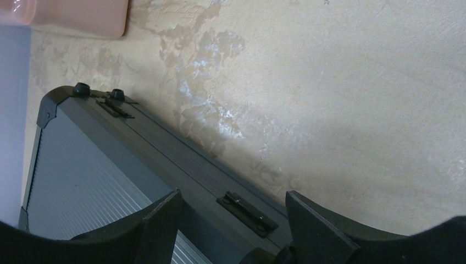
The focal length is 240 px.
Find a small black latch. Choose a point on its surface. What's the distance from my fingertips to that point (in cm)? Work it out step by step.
Where the fingertips would meet: pixel (233, 193), depth ≈ 14.6 cm
Small black latch: pixel (238, 206), depth ≈ 16.3 cm
Ahead = object depth − fingertip depth = 16.3 − 14.6 = 1.7 cm
Right of the fingertips ≈ 0.3 cm
Down from the fingertips ≈ 1.3 cm
Straight-line distance = √(ahead² + right² + down²) = √(1.7² + 0.3² + 1.3²) = 2.2 cm
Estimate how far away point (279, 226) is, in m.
0.164
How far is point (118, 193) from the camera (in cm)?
18.4
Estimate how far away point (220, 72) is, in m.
0.247
